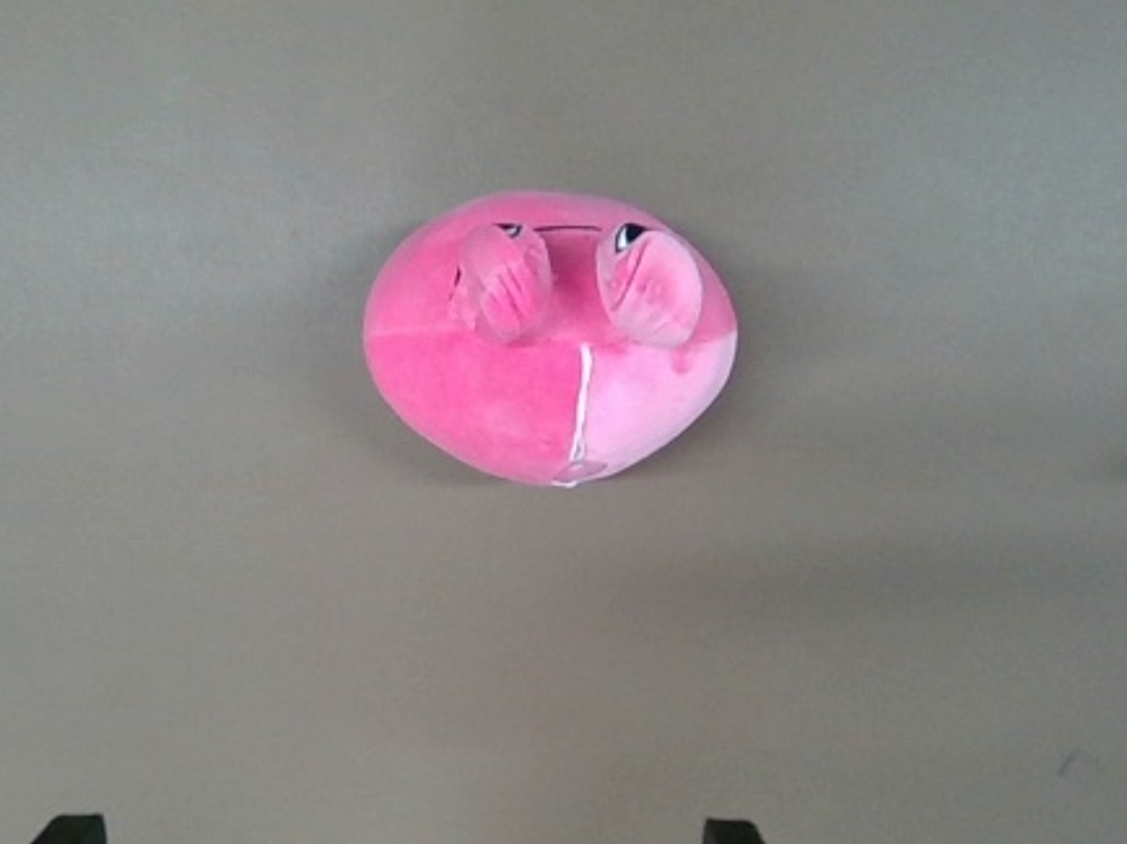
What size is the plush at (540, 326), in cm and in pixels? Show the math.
Actual span ≈ 16.0 cm
Opposite edges: (434, 219), (661, 447)
Span in pixels = √((661 - 434)² + (447 - 219)²) = 322 px
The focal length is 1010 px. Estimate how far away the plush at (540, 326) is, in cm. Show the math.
Distance = focal length × actual span / span in pixels = 1010 × 16.0 / 322 = 50.2 cm
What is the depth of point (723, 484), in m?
0.60
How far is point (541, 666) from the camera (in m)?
0.63
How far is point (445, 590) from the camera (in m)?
0.63
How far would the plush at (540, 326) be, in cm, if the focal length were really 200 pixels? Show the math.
Distance = focal length × actual span / span in pixels = 200 × 16.0 / 322 = 9.9 cm
